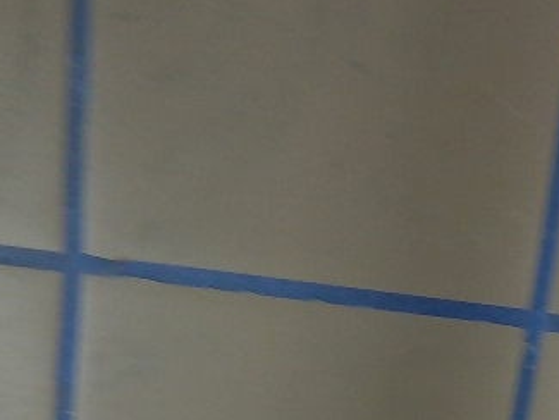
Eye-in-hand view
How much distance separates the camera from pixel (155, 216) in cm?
around 41.5 centimetres
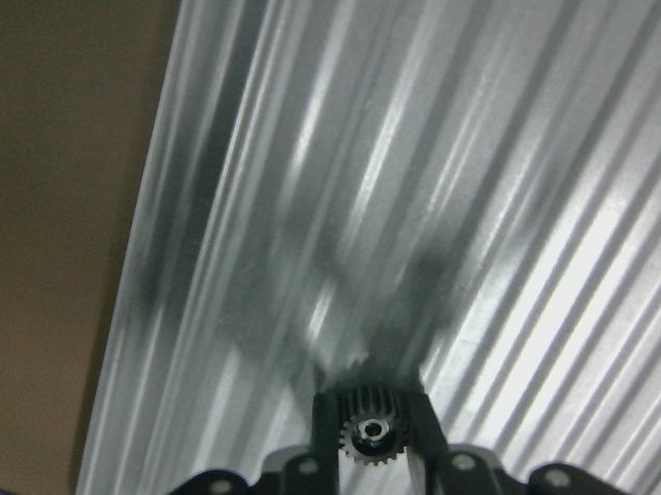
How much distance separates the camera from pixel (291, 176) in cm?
around 13.2 centimetres
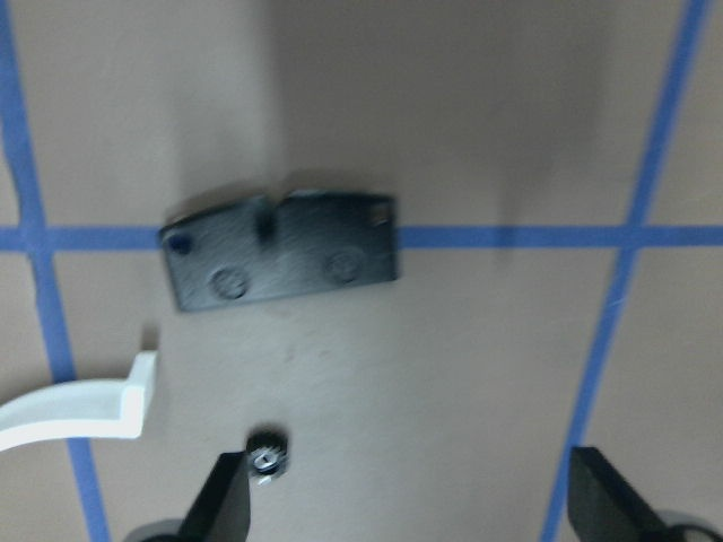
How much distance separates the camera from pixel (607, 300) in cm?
around 26.1 centimetres
